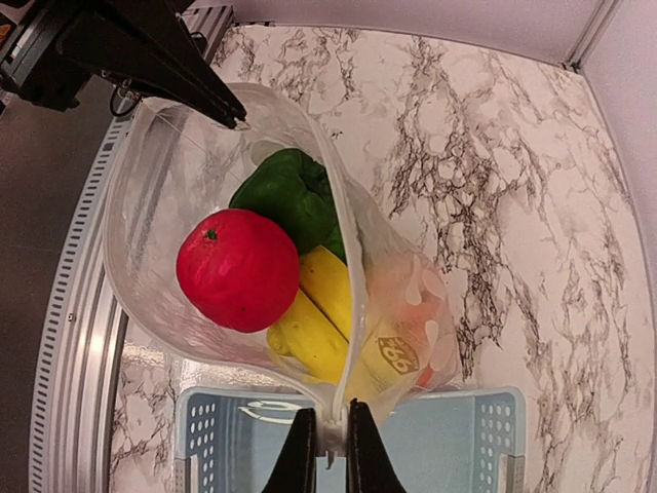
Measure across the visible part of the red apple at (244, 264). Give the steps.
True size ~ 6.7 cm
Opposite edges: (201, 313), (279, 226)
Size in pixels = sqrt((279 - 201)**2 + (313 - 226)**2) = 117 px
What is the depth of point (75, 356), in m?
0.347
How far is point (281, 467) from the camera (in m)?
0.065
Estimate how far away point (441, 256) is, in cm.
38.8
